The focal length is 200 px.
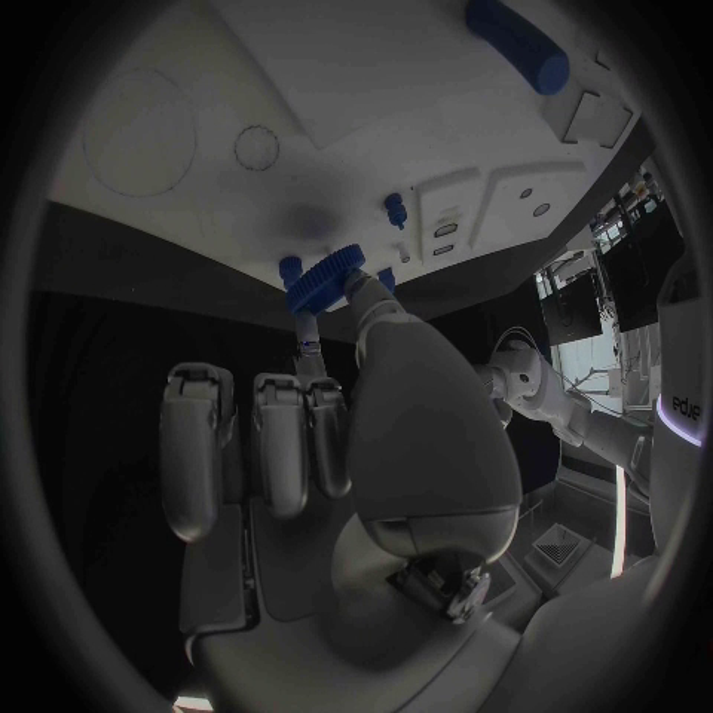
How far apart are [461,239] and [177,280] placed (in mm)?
291

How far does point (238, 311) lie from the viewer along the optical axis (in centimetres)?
24.0

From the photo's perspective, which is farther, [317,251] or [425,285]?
[425,285]

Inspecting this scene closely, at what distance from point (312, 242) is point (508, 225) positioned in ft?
0.702

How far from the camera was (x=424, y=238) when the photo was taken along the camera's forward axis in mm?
174

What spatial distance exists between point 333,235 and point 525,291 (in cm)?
150.5

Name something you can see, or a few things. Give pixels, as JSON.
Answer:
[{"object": "board", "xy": [372, 89]}, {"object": "gear", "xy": [324, 277]}]

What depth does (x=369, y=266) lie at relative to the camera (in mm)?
221

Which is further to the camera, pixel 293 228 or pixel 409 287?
pixel 409 287

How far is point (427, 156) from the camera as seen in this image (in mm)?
98

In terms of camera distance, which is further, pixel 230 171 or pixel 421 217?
pixel 421 217

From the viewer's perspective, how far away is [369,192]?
0.122 m

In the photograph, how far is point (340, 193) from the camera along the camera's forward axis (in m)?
0.117

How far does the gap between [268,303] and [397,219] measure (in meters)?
0.188

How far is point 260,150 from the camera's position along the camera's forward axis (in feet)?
0.242

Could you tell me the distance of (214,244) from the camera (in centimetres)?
11.8

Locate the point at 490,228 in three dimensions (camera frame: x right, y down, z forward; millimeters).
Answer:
(151, -112, 170)

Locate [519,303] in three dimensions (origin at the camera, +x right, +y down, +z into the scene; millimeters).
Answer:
(1132, -282, 1059)
